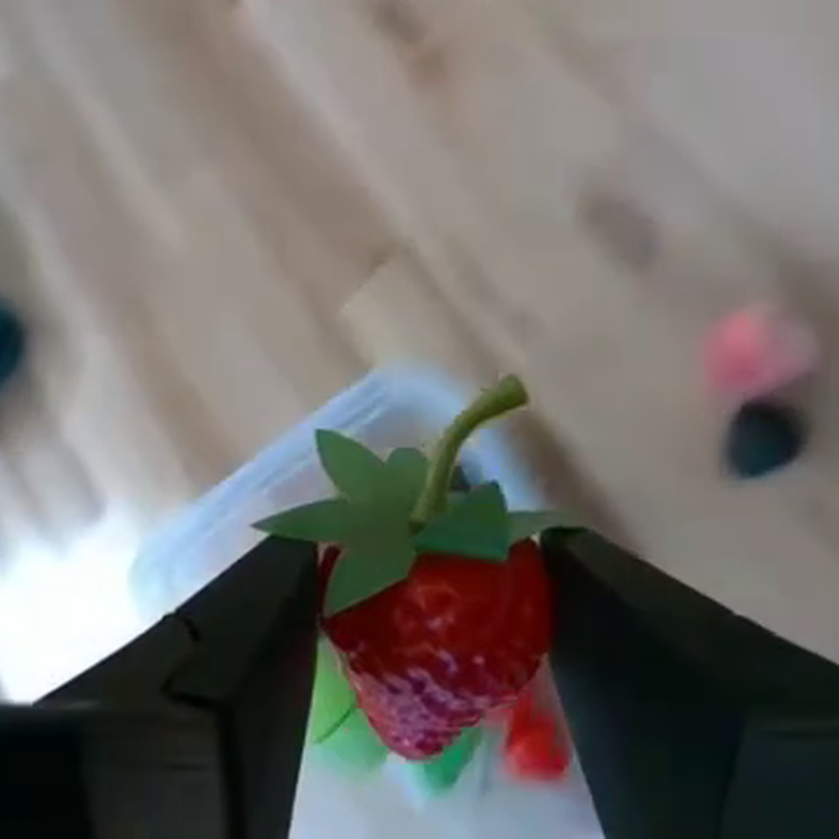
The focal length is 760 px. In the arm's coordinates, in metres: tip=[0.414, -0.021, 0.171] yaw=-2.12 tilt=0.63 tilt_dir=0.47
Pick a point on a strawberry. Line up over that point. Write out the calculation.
Strawberry: pixel (434, 630)
Going straight down, the gripper lands at: (443, 557)
Gap right in the picture ≈ 0.009 m
Gap up in the picture ≈ -0.005 m
Picture right, in the arm's axes = (cos(yaw), sin(yaw)) = (cos(-2.12), sin(-2.12)) = (-0.522, -0.853)
Picture up, in the arm's axes = (-sin(yaw), cos(yaw)) = (0.853, -0.522)
Move = gap right * picture right + gap up * picture up = 0.009 * (-0.522, -0.853) + (-0.005) * (0.853, -0.522) = (-0.009, -0.005) m
Goal = tip + move = (0.414, -0.021) + (-0.009, -0.005) = (0.405, -0.026) m
Distance to move = sqrt((-0.009)^2 + (-0.005)^2) = 0.010 m
Lined up already (within 0.02 m)? 0.010 < 0.02, so yes
